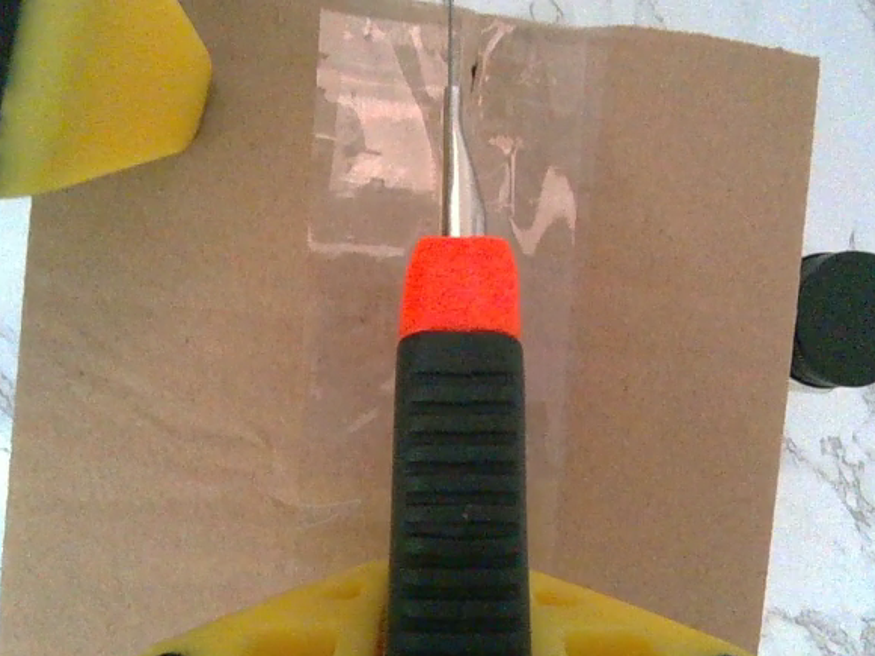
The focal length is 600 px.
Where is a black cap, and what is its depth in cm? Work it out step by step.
Pixel: (859, 305)
Endpoints: (850, 387), (863, 252)
Span in pixels = √((863 − 850)² + (387 − 252)²) = 136 px
Real span ≈ 4.1 cm
Distance from the camera = focal length × real span ÷ span in pixels = 600 × 4.1 ÷ 136 = 18.1 cm
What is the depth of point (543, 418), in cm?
10.4
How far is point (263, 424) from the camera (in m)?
0.096
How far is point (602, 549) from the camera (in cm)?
10.6
